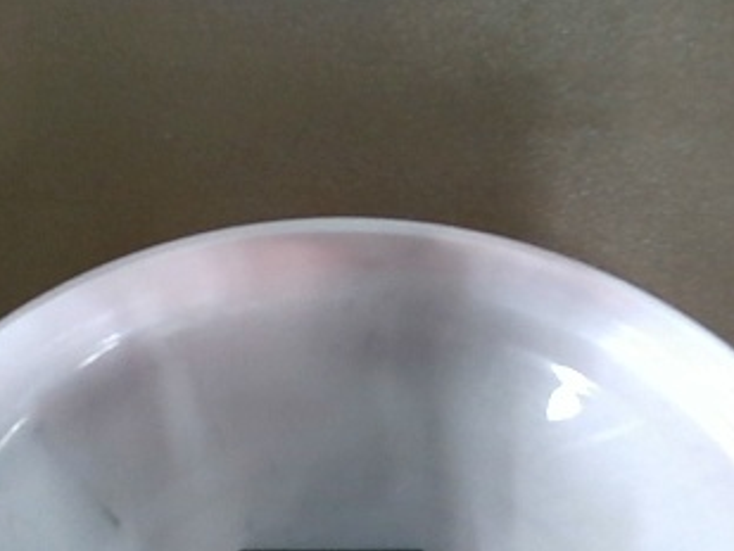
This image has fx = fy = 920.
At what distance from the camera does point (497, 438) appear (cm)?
14 centimetres.
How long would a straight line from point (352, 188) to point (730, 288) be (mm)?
62 millimetres.
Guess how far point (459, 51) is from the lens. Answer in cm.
14 centimetres.
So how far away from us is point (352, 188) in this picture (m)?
0.15 metres.
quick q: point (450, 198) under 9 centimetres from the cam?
Nope.
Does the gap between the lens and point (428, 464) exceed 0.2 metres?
Nope.
